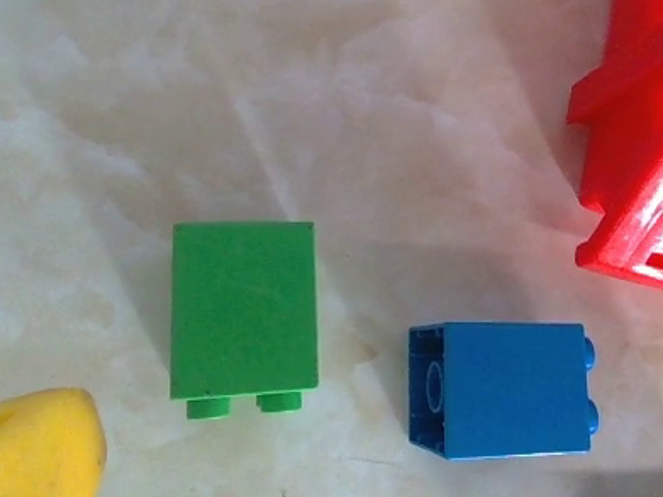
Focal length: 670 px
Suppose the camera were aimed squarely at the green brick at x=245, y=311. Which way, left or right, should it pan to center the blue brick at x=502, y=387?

Right

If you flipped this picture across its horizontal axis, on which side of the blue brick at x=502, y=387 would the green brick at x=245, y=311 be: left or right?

Left

